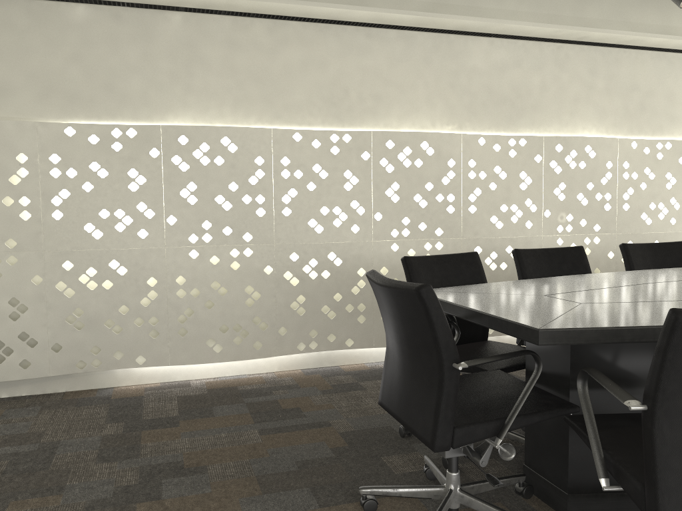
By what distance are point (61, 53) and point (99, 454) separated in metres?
2.01

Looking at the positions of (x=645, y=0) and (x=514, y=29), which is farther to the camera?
(x=645, y=0)

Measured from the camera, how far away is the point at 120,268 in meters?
3.18

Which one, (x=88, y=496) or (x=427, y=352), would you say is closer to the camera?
(x=427, y=352)

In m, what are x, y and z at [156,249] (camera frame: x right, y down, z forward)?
(-0.99, -0.03, 3.17)

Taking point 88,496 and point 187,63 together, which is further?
point 187,63

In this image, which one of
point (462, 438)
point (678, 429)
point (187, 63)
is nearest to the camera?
point (678, 429)

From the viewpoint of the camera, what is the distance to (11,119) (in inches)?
117

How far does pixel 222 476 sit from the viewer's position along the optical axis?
2.12 meters

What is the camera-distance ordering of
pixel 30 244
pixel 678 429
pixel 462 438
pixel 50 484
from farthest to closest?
pixel 30 244 > pixel 50 484 > pixel 462 438 > pixel 678 429

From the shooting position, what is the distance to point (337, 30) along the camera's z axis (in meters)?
3.45

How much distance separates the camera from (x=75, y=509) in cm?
190

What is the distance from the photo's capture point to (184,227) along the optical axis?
10.6 feet

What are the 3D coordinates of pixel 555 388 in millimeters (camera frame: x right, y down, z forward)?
(664, 414, 1831)

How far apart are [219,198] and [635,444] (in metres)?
2.48

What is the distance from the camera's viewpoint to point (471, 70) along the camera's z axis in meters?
3.72

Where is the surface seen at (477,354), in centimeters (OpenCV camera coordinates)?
(52, 38, 225)

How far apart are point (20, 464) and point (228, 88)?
2.10 meters

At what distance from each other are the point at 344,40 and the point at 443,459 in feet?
7.93

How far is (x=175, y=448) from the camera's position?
2.37 m

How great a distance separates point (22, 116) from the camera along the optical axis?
2.99 m

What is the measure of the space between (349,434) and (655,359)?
1.56m

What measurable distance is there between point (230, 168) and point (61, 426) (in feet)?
5.02
